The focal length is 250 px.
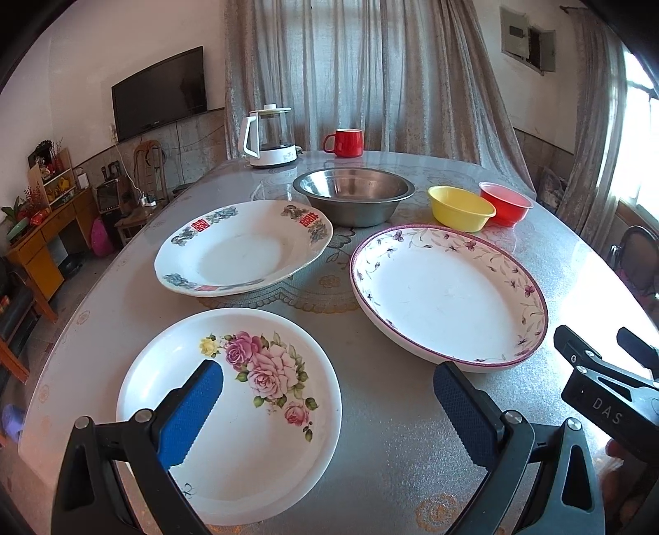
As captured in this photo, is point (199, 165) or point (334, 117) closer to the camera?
point (334, 117)

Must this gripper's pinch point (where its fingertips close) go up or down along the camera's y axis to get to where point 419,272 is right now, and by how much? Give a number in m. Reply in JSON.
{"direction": "up", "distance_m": 0.051}

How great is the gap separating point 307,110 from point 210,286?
1772mm

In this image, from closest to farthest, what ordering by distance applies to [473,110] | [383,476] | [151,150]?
[383,476] < [473,110] < [151,150]

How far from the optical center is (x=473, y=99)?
1.183m

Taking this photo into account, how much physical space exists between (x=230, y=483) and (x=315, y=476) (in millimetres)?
57

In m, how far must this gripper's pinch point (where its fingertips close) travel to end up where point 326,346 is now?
0.062

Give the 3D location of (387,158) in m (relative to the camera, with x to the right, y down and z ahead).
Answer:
(0.185, -0.398, 0.694)

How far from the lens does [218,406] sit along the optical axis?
0.146 m

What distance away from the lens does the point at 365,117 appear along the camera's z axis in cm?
152.1

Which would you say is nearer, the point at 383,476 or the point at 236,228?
the point at 383,476

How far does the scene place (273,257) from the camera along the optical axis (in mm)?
277

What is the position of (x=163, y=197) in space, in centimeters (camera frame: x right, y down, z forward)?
(-143.2, -78.3, 176.5)

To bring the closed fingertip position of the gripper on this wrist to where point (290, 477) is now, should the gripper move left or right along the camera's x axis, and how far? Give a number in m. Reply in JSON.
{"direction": "left", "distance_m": 0.020}

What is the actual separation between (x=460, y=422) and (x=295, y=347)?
11.7 centimetres

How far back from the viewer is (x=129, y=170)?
1.610m

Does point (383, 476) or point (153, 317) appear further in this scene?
point (153, 317)

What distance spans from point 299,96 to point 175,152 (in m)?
1.140

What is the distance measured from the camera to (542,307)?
18.0cm

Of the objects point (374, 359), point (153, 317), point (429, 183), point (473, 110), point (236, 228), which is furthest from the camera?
point (473, 110)

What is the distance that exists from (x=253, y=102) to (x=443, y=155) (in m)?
1.443

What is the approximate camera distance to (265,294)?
23.8 centimetres

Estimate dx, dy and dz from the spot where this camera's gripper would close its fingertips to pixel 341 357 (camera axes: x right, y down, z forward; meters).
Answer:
(0.011, 0.017, 0.054)

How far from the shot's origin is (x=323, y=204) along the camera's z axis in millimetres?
307

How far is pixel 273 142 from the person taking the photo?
58.9 centimetres

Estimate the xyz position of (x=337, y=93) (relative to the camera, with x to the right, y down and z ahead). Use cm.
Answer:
(6.9, -135.5, 138.1)

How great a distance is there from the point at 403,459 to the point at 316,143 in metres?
1.926
